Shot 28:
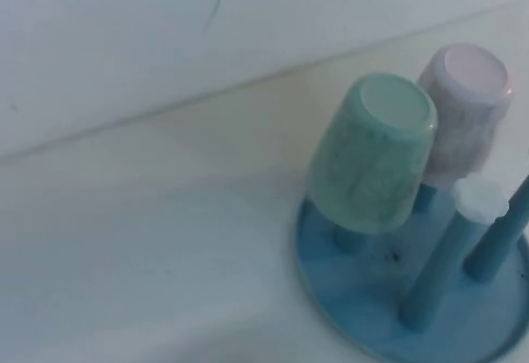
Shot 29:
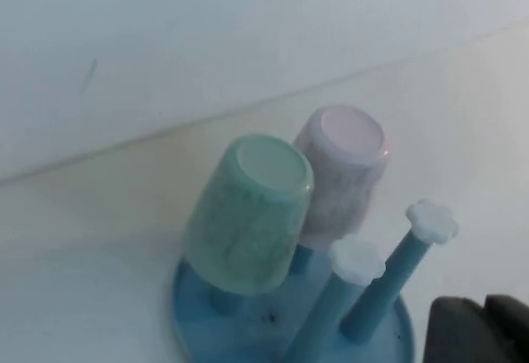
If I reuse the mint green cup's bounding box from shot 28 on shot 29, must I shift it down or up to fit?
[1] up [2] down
2
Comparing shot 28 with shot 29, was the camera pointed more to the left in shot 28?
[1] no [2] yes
2
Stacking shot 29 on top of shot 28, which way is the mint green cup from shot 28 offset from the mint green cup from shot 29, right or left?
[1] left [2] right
2
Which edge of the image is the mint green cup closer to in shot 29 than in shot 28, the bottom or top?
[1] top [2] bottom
2
